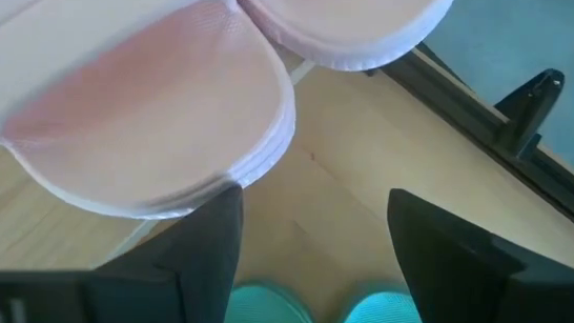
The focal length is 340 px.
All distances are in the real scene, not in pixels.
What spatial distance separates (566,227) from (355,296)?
173 millimetres

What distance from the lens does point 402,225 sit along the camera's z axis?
0.10 metres

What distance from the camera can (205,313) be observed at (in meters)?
0.08

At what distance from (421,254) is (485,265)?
23 mm

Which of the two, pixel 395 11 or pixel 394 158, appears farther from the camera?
pixel 394 158

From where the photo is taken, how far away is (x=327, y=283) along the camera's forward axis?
0.27 meters

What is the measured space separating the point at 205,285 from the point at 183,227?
14 mm

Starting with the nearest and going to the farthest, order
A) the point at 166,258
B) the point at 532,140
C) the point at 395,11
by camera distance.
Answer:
the point at 166,258, the point at 395,11, the point at 532,140

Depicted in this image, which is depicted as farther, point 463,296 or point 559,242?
point 559,242

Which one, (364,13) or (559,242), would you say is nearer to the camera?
(364,13)

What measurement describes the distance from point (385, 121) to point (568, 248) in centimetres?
16.9

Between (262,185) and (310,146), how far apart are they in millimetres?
53

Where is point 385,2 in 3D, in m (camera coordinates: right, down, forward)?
(0.037, -0.060, 0.127)

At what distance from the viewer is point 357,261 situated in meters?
0.27

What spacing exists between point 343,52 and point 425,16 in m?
0.03

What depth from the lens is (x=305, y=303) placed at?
26.3cm

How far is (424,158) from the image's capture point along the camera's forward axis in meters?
0.29

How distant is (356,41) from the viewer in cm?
12.4

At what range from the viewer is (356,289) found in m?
0.27

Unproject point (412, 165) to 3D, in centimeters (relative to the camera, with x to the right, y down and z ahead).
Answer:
(10.5, 0.3, 28.7)

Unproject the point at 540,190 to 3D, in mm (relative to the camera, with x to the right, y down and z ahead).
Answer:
(201, 23, 270)

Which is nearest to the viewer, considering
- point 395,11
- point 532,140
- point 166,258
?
point 166,258

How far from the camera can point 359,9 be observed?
5.01 inches
